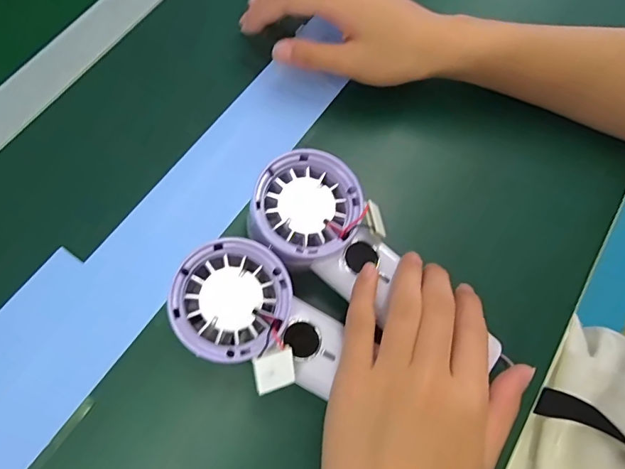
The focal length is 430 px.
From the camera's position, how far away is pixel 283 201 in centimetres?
24.7

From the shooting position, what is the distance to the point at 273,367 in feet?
0.721

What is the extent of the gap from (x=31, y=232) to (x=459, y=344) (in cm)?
31.9

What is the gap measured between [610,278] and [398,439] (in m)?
1.387

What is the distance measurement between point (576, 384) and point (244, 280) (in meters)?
0.304

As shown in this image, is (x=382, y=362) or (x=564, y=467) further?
(x=564, y=467)

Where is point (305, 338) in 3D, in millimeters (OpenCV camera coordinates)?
(-4, 57, 236)

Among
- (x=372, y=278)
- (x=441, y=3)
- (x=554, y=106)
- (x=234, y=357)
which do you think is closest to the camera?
(x=234, y=357)

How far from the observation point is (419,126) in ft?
1.170

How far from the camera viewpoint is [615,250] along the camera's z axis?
130.4 centimetres

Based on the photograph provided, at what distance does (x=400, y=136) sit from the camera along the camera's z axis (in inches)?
14.16

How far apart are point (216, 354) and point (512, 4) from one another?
1.810 feet

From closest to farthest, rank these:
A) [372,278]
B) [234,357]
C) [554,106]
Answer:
1. [234,357]
2. [372,278]
3. [554,106]

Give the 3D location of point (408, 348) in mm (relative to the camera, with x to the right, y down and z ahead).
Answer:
(49, 58, 220)

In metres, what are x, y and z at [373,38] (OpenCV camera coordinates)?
(0.040, -0.131, 0.287)

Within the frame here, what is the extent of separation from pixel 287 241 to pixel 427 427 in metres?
0.119

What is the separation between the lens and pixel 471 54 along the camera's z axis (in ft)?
0.960

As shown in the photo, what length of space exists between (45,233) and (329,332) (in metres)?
0.248

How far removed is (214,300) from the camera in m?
0.225

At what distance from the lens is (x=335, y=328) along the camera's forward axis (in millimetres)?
246

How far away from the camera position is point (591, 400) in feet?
1.128

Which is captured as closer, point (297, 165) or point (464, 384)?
point (464, 384)

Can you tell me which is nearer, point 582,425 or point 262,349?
point 262,349
